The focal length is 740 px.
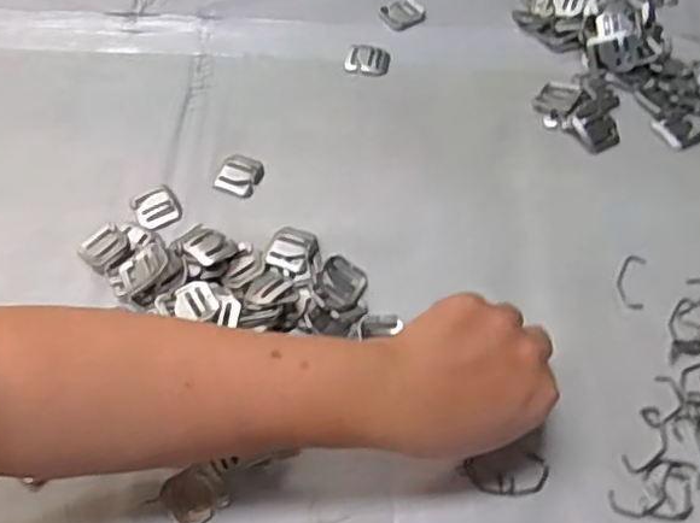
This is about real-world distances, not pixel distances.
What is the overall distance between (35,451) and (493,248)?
1.047ft

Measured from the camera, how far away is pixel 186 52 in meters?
0.610

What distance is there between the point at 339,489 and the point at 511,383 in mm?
118

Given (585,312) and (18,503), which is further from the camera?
(585,312)

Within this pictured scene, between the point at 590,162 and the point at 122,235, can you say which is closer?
the point at 122,235

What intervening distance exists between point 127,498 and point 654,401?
312 millimetres

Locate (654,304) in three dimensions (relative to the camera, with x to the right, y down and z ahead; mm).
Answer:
(195, 28, 500)

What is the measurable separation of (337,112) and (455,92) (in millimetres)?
99

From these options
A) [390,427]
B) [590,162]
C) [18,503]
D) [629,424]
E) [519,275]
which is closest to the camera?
[390,427]

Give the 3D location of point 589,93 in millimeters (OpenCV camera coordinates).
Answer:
(186, -132, 599)

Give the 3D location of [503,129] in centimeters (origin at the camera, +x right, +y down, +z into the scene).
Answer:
(11.8, -10.2, 58.5)

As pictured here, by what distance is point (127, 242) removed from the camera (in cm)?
49.0

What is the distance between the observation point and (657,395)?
1.517 ft

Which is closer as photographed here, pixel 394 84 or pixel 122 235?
pixel 122 235

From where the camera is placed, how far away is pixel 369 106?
0.592 metres

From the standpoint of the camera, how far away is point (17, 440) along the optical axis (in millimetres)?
317

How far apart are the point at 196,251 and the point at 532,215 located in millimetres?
236

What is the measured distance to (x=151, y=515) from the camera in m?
0.399

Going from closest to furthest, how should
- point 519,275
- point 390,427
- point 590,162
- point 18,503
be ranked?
point 390,427, point 18,503, point 519,275, point 590,162

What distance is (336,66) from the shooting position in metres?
0.614

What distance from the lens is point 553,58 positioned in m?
0.635

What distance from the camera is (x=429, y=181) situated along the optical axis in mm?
546

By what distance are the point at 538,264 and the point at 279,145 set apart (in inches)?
8.10
